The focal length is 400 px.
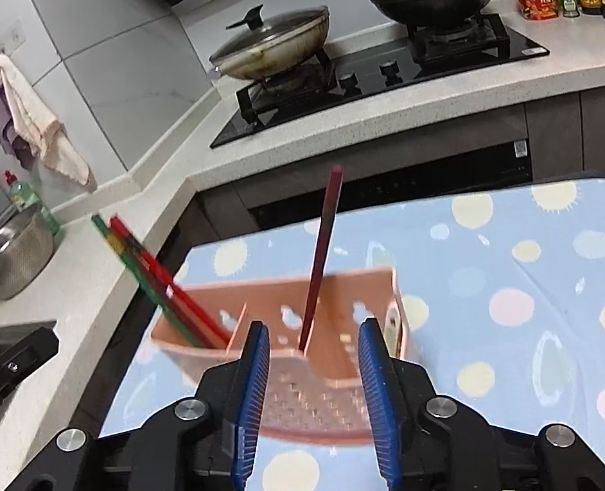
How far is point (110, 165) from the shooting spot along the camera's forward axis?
81.2 cm

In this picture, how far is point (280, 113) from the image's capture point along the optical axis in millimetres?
853

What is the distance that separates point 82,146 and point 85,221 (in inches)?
7.53

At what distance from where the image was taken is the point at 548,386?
26.7 centimetres

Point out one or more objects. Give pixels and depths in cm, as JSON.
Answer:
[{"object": "dark red chopstick", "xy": [323, 246], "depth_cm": 24.6}, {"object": "pink perforated utensil holder", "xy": [309, 382], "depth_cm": 24.5}]

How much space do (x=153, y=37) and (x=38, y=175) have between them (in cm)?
50.1

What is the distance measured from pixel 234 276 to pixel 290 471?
29.8 cm

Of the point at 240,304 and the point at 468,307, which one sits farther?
the point at 468,307

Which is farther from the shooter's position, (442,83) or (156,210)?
(156,210)

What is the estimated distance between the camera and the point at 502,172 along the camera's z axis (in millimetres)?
697

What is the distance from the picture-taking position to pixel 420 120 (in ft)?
2.112

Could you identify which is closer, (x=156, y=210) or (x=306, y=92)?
(x=156, y=210)

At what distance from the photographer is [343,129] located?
2.230 ft

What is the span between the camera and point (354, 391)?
0.816ft

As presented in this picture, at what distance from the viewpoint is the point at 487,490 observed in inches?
1.92

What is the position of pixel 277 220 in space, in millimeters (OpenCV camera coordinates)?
(-54, -54, 854)

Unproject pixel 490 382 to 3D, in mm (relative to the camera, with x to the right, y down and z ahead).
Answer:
(158, 117, 296)

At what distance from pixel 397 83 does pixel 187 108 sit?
65.4 cm
